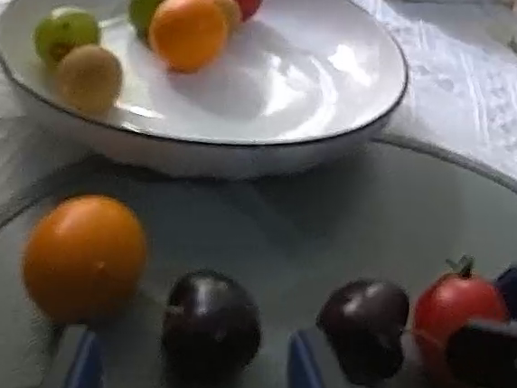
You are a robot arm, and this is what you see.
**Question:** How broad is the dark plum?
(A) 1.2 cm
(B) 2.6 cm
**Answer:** (B) 2.6 cm

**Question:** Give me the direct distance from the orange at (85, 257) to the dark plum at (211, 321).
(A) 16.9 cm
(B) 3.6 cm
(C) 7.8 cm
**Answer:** (B) 3.6 cm

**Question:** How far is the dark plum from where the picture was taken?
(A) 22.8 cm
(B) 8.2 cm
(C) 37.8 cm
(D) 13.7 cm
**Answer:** (D) 13.7 cm

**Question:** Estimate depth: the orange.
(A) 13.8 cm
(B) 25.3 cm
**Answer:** (A) 13.8 cm

